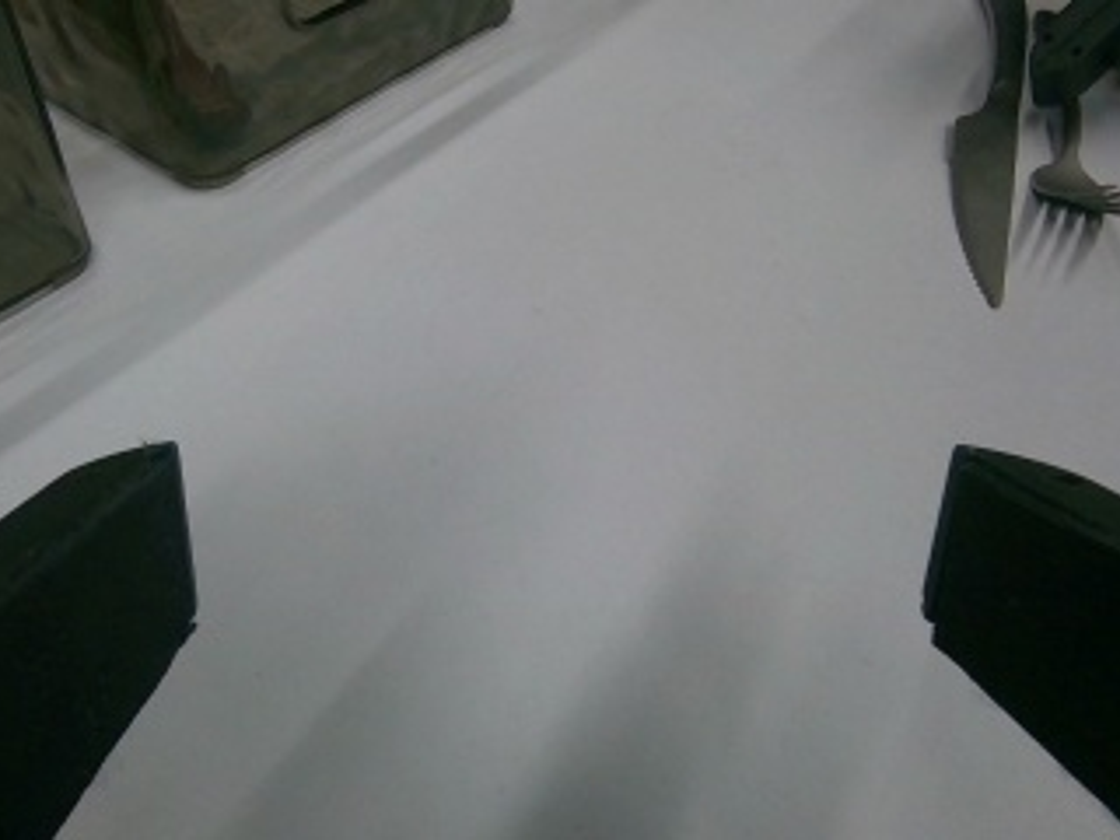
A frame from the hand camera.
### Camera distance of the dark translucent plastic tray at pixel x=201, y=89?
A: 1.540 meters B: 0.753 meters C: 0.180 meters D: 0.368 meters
C

